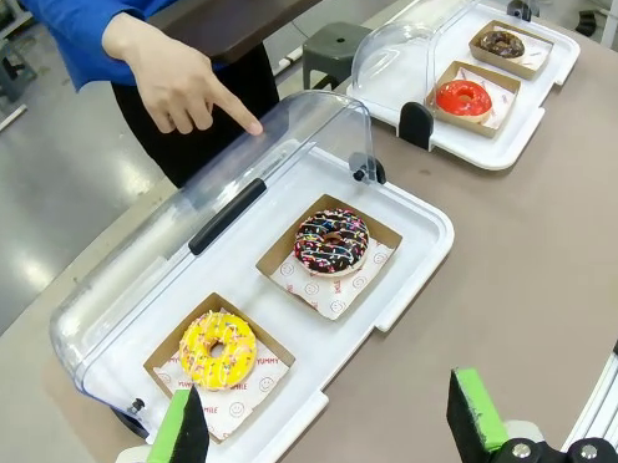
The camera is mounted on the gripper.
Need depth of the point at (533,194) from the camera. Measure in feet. 2.0
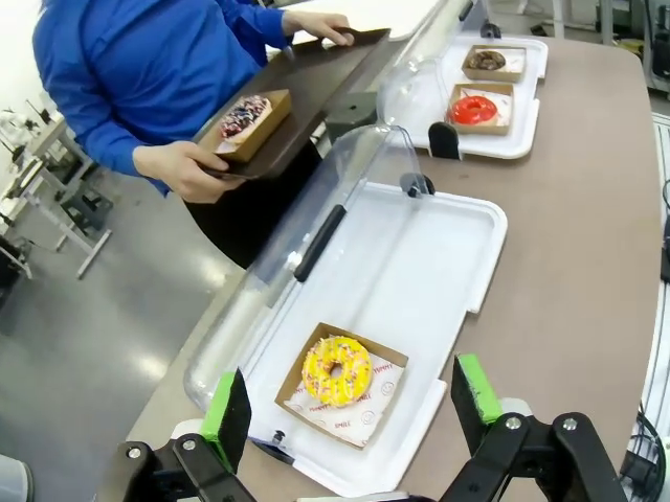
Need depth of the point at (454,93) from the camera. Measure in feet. 2.3
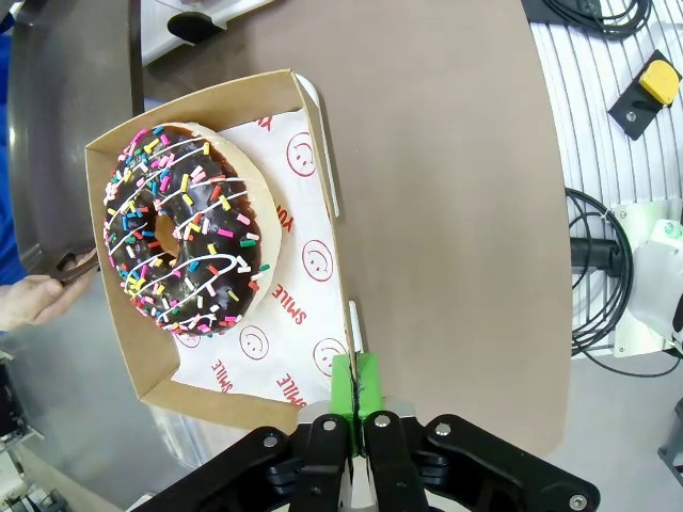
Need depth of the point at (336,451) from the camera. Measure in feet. 0.3
